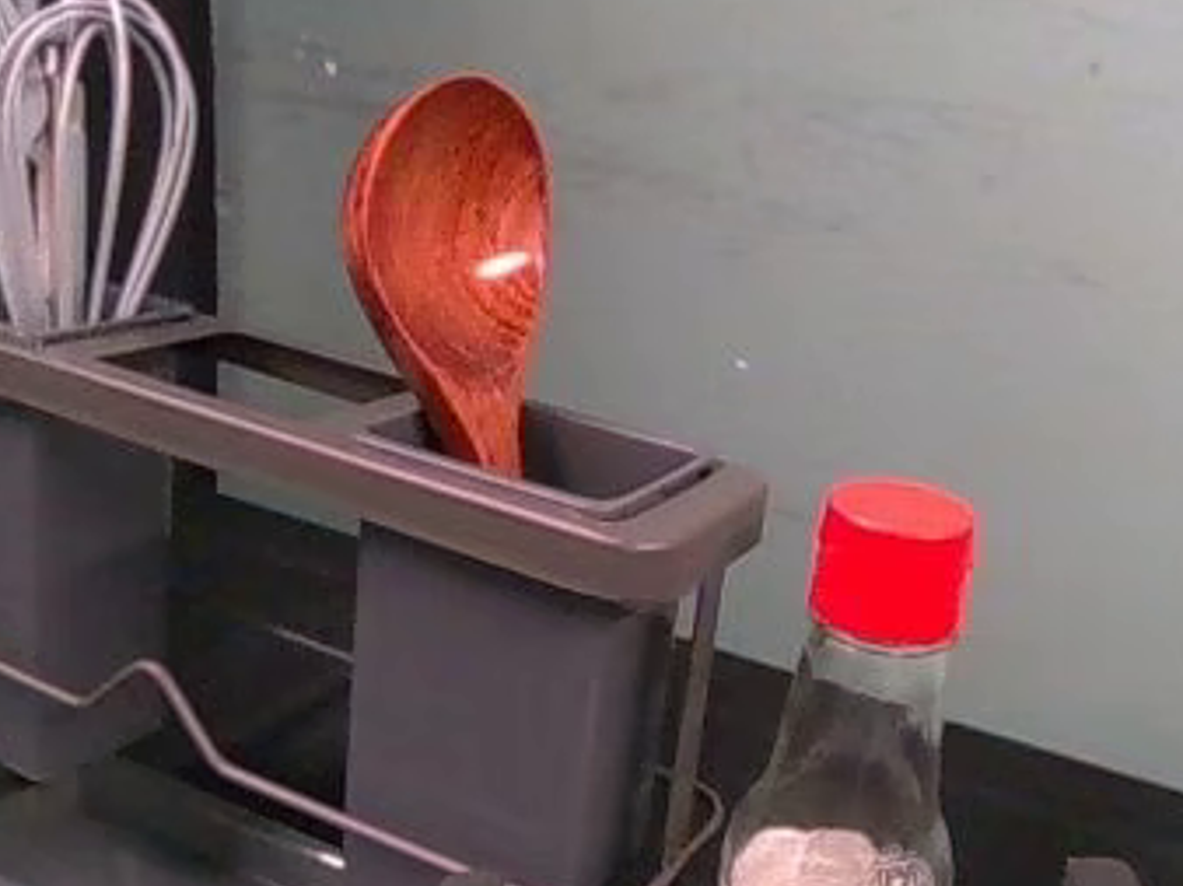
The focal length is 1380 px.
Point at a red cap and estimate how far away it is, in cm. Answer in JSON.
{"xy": [890, 572], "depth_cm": 24.8}
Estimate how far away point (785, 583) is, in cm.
89.9
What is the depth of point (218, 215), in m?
1.008
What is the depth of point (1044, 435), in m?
0.812
